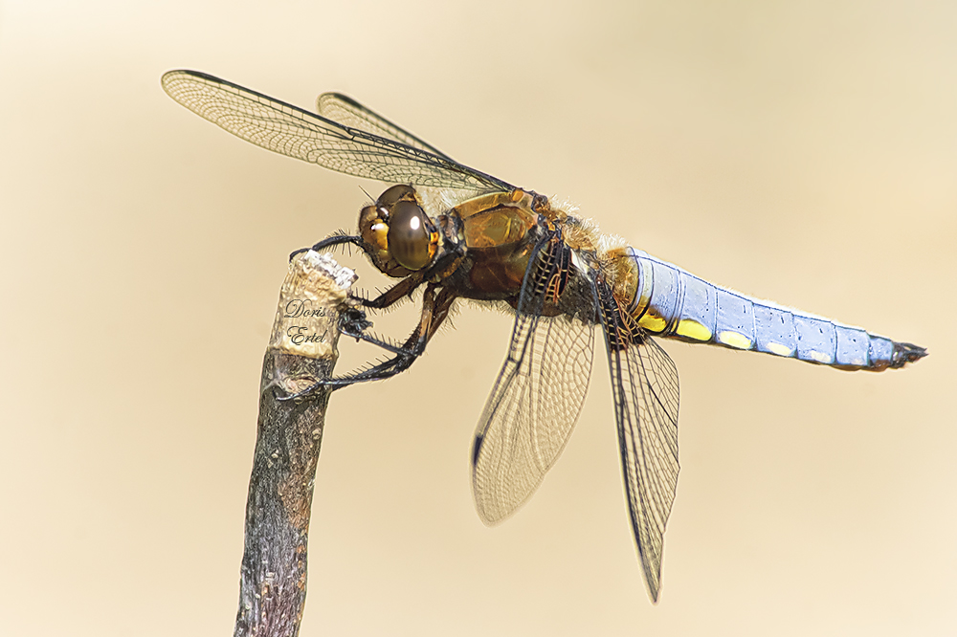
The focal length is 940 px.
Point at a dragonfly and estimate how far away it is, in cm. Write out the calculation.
Location: (541, 294)
Opposite edges: (167, 76), (891, 368)
Size in pixels = sqrt((891 - 167)**2 + (368 - 76)**2) = 781 px
Physical size ~ 5.9 cm
Distance from the camera = focal length * physical size / size in pixels = 940 * 5.9 / 781 = 7.1 cm
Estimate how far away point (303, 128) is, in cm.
7.3
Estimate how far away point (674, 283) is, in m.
0.077
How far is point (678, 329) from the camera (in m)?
0.078
